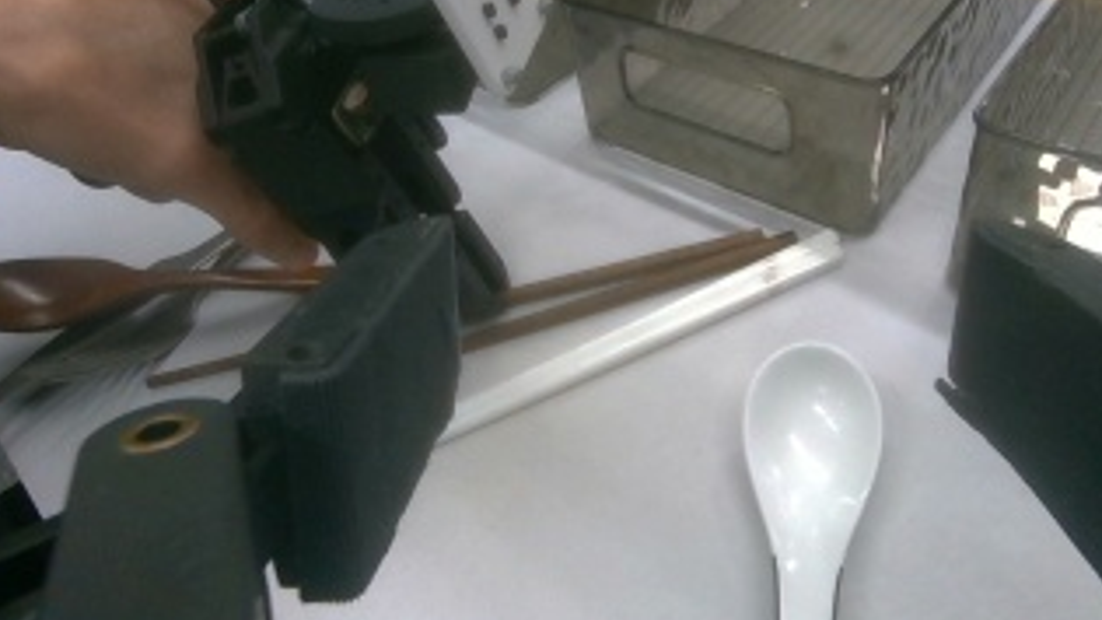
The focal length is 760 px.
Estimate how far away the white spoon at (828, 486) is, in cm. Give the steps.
Physical size ≈ 3.4 cm
Edges: (753, 486), (869, 486)
Apparent size = 869 − 753 = 116 px
Depth = focal length × physical size ÷ apparent size = 760 × 3.4 ÷ 116 = 22.3 cm
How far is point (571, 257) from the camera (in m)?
0.32
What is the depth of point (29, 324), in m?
0.29
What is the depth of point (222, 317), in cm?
32.1
